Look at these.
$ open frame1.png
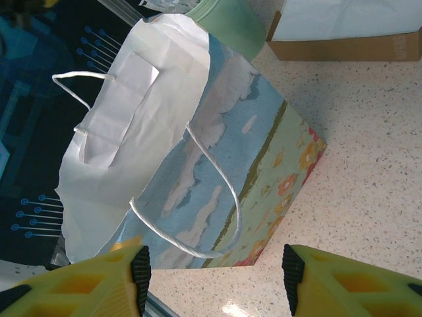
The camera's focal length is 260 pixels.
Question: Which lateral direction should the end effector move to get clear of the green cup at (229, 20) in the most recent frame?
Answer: left

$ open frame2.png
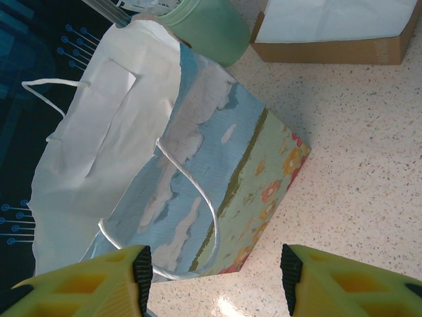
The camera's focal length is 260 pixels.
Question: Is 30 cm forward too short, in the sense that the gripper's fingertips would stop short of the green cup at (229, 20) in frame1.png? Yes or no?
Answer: Yes.

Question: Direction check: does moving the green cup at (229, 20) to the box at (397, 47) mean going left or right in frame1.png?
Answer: right

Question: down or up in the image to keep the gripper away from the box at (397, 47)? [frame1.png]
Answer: down

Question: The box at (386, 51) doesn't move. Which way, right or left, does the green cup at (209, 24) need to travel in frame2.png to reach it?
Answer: right

